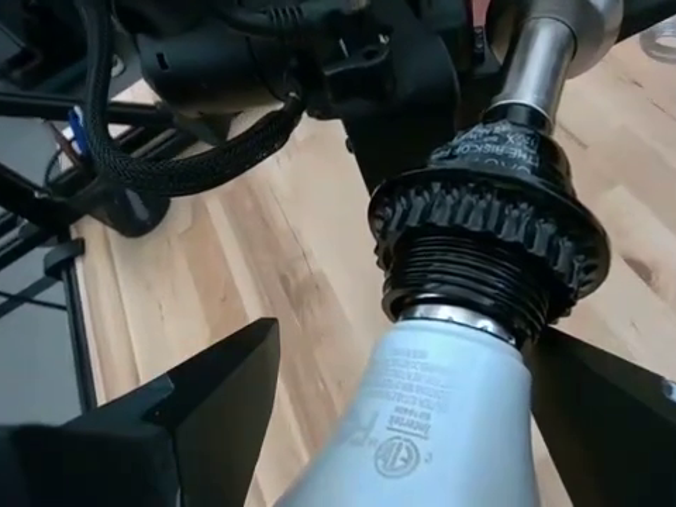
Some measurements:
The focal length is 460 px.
- point (645, 296) → the ribbed black socket at (490, 240) length: 32 cm
- farthest of the ribbed black socket at (490, 240) and point (30, 233): Point (30, 233)
- distance from camera to point (661, 182): 37 cm
- point (645, 296) camera depth: 34 cm
- closer: point (349, 193) or point (587, 442): Point (587, 442)
- point (448, 92) distance from point (587, 442): 12 cm
- Euclidean distance point (30, 233) to point (349, 193): 42 cm
- point (242, 368) depth value: 8 cm
